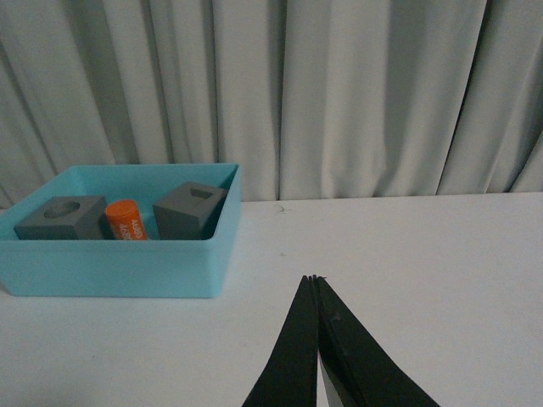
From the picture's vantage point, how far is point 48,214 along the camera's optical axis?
0.512 metres

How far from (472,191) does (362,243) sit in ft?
0.992

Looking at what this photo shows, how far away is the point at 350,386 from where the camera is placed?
0.208 feet

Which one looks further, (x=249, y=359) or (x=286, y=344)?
(x=249, y=359)

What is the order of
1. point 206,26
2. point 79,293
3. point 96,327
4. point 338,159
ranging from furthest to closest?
point 338,159 > point 206,26 > point 79,293 > point 96,327

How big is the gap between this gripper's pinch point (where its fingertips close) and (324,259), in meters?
0.444

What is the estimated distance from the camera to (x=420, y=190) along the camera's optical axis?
69.1 centimetres

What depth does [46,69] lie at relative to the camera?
535mm

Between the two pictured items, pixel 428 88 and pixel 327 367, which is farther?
pixel 428 88

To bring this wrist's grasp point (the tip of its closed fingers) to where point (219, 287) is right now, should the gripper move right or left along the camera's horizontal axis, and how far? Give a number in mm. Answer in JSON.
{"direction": "left", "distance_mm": 80}

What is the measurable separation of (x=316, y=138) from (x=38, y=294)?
0.496 meters

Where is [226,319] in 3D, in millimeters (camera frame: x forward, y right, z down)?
(433, -58, 144)

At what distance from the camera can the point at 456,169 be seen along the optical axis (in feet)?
2.143

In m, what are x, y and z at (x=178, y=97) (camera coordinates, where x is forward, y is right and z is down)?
(0.566, -0.157, -0.184)

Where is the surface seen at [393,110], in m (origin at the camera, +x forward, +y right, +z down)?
(0.601, 0.216, -0.173)

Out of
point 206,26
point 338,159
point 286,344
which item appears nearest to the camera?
point 286,344

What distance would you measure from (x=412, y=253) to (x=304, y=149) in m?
0.259

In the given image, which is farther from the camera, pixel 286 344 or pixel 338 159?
pixel 338 159

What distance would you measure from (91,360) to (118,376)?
1.71 inches

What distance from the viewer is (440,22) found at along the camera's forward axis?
502 mm

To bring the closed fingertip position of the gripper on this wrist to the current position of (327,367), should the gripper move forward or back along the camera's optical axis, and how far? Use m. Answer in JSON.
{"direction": "back", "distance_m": 0.020}

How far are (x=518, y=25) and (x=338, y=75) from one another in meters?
0.271

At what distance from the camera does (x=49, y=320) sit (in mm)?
436

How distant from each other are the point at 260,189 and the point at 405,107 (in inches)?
12.10

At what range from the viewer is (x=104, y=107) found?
0.596 m

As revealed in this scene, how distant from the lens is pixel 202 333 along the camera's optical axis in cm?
41.5

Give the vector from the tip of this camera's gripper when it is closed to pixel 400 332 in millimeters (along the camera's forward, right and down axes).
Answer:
(310, 149, 131)
